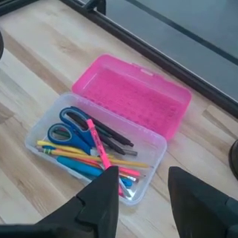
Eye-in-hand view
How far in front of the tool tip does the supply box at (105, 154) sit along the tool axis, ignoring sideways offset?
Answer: Still 27.1 cm.
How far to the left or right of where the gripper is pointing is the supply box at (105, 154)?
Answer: For the supply box at (105, 154): 3.8 cm to the left.
